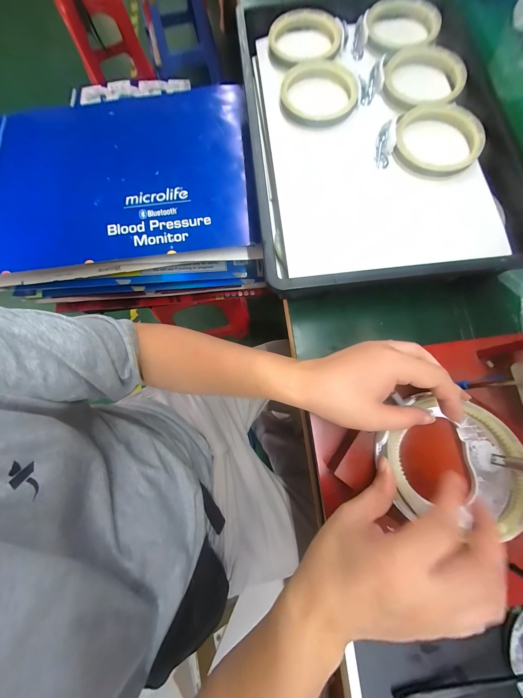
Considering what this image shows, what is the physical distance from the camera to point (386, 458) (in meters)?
0.230

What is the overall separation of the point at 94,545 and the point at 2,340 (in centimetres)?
22.8

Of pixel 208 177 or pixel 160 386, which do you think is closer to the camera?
pixel 160 386

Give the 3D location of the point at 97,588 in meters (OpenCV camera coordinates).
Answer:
(-0.152, 0.222, 0.218)

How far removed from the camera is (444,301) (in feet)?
1.194

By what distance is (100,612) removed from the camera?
0.211m

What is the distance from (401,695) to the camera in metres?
0.261

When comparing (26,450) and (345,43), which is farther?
(345,43)

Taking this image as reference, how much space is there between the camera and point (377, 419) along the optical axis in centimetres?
21.3

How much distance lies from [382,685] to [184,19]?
2536mm

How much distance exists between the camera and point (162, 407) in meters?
0.475

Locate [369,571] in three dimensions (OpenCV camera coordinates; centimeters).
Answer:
(7.8, 16.2, 17.1)

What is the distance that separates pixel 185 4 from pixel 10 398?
2152 millimetres

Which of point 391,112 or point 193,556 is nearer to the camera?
point 193,556

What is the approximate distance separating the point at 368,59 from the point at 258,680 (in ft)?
2.716

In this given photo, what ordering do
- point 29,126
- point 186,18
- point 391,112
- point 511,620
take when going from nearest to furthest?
point 511,620, point 391,112, point 29,126, point 186,18

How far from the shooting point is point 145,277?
0.487m

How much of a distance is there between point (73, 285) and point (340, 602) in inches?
24.46

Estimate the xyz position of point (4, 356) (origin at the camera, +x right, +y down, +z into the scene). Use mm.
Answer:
(-195, 6, 178)

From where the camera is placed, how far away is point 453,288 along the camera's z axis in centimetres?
34.8

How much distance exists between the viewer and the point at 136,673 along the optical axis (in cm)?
25.2

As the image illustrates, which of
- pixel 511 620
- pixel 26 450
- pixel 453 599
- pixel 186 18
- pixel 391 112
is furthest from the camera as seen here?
pixel 186 18

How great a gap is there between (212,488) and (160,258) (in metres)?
0.435
